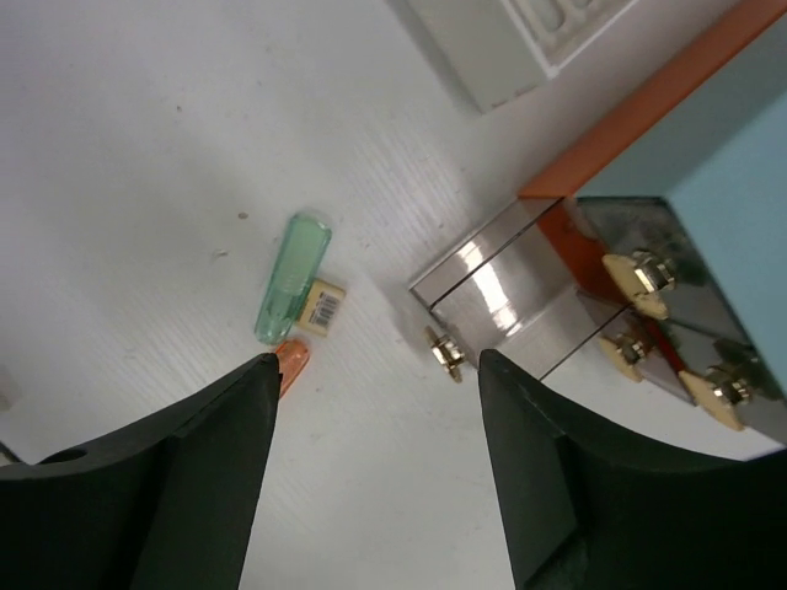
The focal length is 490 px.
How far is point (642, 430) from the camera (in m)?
0.379
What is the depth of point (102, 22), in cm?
26.7
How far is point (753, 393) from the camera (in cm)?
23.4
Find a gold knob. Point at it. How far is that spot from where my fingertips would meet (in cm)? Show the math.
Where the fingertips would meet: pixel (378, 361), depth ≈ 14.9 cm
Gold knob: pixel (446, 350), depth ≈ 29.5 cm
Ahead = object depth − fingertip depth = 29.5 − 14.9 = 14.6 cm
Right of the fingertips ≈ 3.6 cm
Down from the fingertips ≈ 1.3 cm
Straight-line distance = √(ahead² + right² + down²) = √(14.6² + 3.6² + 1.3²) = 15.1 cm
